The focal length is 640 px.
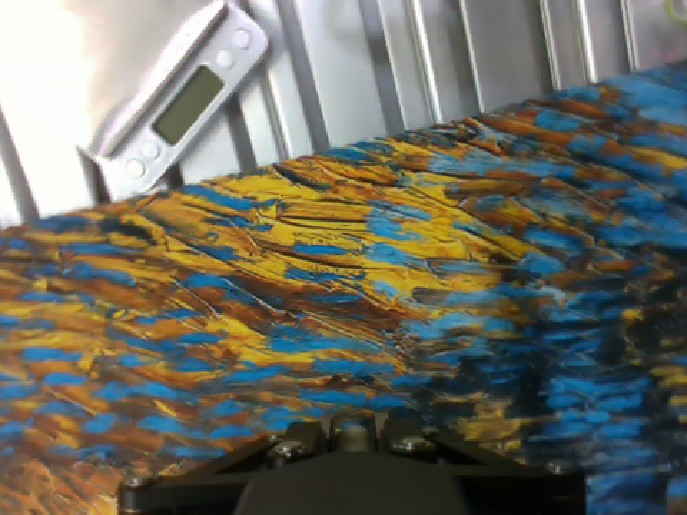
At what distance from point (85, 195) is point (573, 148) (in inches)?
10.01

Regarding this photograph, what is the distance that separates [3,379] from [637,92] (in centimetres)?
37.1

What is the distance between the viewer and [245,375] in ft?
1.191

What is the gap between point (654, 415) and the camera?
0.358 metres

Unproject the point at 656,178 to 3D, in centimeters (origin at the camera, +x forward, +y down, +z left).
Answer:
(33.0, -4.1, -16.1)

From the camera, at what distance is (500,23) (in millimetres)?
318

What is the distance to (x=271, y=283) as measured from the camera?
0.350m

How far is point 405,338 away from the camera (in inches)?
13.94

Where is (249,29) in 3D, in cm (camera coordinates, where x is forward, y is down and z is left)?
(31.1, -10.9, 4.5)

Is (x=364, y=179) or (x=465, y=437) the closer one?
(x=364, y=179)

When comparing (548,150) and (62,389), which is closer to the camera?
(548,150)

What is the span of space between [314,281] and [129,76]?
0.448ft

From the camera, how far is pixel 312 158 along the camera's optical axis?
33.4cm

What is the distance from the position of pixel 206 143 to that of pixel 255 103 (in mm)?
33

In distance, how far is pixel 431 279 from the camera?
346mm

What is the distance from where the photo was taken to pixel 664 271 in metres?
0.340

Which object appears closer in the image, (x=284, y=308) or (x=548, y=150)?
(x=548, y=150)

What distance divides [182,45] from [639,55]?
0.224 m

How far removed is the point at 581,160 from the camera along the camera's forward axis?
1.081ft

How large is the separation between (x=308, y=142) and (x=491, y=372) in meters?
0.160

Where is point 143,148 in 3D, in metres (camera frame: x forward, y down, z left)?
(0.325, -0.054, 0.099)
